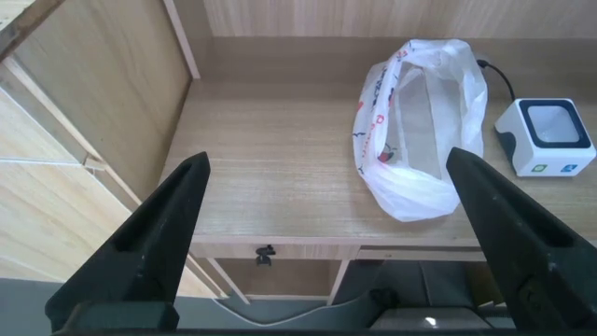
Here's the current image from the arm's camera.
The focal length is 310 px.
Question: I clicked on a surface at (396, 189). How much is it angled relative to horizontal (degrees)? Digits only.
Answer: 82

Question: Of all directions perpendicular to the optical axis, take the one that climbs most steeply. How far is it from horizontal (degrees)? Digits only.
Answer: 34

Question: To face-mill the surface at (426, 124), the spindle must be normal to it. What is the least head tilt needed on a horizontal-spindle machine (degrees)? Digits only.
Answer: 84

